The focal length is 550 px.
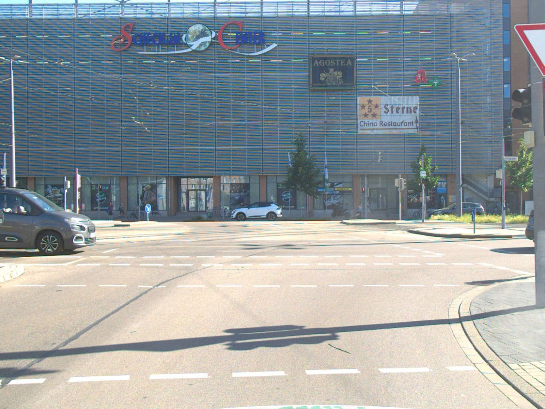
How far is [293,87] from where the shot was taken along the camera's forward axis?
231 ft

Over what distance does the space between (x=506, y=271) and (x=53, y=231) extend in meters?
11.4

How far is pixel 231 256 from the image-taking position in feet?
48.7

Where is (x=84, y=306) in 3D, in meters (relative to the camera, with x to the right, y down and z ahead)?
(-2.66, 1.39, 7.92)

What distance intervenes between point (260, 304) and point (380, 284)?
2936 mm

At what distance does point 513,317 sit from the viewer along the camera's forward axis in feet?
23.8

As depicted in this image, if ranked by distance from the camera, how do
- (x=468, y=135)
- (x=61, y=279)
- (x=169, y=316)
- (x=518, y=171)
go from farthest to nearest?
(x=468, y=135), (x=518, y=171), (x=61, y=279), (x=169, y=316)

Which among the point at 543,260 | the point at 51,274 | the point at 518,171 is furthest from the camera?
the point at 518,171

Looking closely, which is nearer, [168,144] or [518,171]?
[518,171]

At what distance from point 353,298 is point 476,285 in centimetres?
293

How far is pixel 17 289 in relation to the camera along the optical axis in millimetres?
9288

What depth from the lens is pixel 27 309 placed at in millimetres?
7809

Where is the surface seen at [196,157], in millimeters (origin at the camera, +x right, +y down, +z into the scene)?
(-8626, -5057, 63164)

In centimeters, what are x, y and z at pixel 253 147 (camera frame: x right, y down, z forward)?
(-217, -624, 6267)

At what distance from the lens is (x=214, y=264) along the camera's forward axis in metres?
13.1

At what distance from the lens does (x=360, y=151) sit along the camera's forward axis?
204ft

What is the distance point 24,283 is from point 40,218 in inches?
204

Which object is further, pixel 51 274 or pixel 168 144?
pixel 168 144

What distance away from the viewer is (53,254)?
15262 millimetres

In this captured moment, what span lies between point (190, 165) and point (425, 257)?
165 feet

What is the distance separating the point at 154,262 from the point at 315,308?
250 inches

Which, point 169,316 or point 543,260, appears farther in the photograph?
point 543,260

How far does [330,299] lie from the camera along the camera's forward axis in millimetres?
8750
